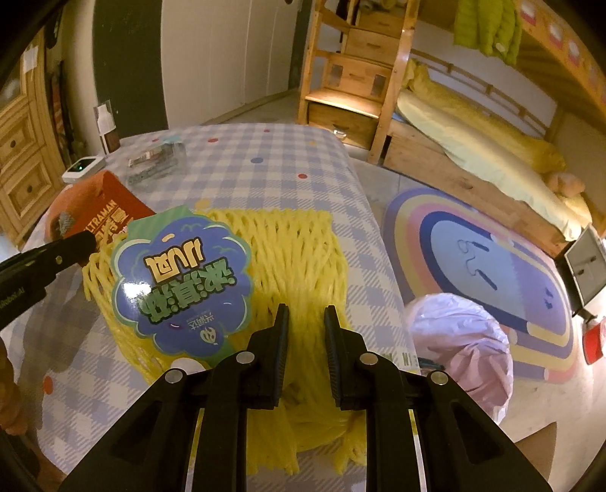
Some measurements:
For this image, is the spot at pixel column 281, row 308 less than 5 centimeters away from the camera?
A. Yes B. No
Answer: B. No
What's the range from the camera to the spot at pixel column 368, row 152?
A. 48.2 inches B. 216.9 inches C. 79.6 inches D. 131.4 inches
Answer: A. 48.2 inches
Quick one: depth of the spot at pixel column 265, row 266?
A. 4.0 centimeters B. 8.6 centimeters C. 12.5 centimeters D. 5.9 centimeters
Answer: C. 12.5 centimeters
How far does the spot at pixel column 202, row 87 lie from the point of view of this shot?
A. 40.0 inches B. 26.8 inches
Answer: A. 40.0 inches
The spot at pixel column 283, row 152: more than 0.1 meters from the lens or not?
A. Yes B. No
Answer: A. Yes
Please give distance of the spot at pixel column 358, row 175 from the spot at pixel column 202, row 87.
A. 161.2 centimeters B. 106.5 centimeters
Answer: B. 106.5 centimeters
